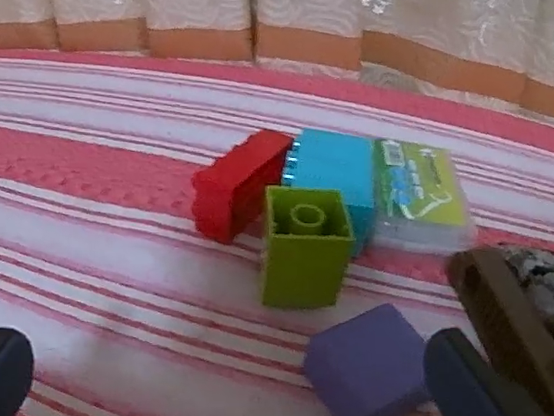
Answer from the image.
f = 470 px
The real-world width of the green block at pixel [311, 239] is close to 3.2 centimeters.
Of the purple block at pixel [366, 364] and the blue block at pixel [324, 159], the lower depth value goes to the purple block.
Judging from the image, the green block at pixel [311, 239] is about 4.9 centimeters long.
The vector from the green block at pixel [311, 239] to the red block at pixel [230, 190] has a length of 4.9 centimeters.
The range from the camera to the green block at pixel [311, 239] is 16.8 centimeters.
